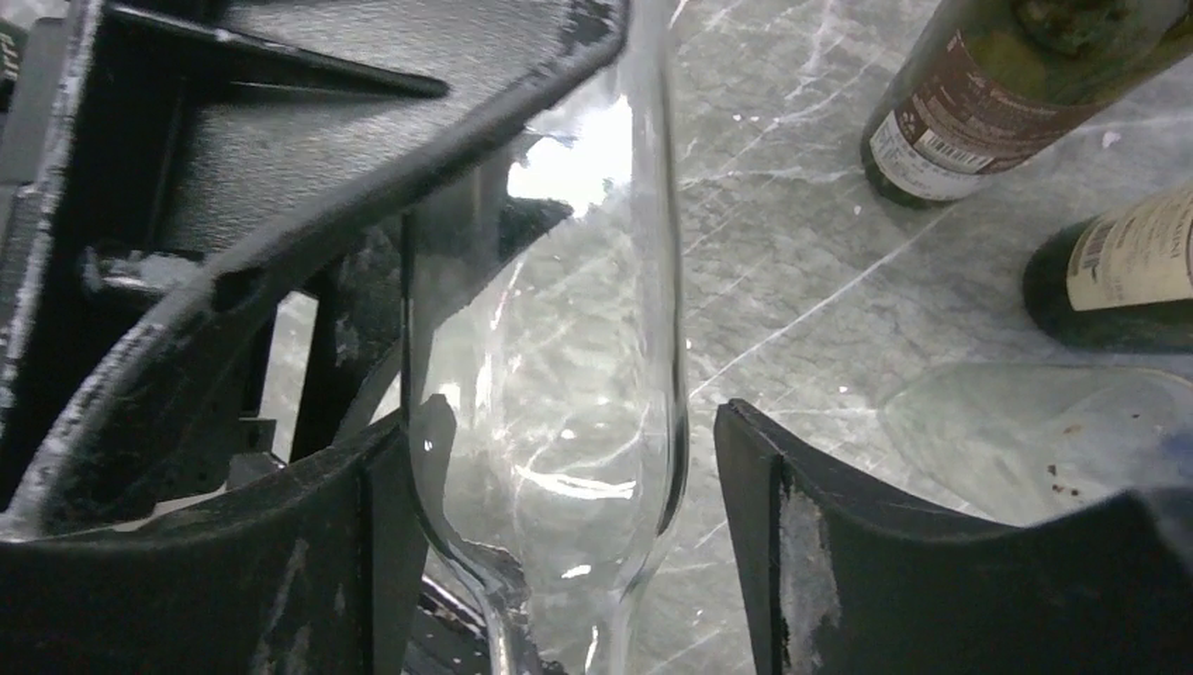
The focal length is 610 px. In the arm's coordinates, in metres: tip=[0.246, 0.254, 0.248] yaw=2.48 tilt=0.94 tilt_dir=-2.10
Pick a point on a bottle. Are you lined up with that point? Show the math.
Bottle: at (1020, 66)
Going straight down, the gripper lands at: (670, 387)
Offset right in the image ≈ 0.131 m
Offset up in the image ≈ 0.108 m
Image right, in the arm's axes = (cos(yaw), sin(yaw)) = (cos(2.48), sin(2.48)) = (-0.789, 0.614)
Image up, in the arm's axes = (-sin(yaw), cos(yaw)) = (-0.614, -0.789)
Move = offset right × image right + offset up × image up = 0.131 × (-0.789, 0.614) + 0.108 × (-0.614, -0.789) = (-0.170, -0.005) m
Target = tip + move = (0.246, 0.254) + (-0.170, -0.005) = (0.076, 0.249) m
Length of the move = √((-0.170)² + (-0.005)²) = 0.170 m
Lined up (within 0.02 m)? 0.170 ≥ 0.02, so no
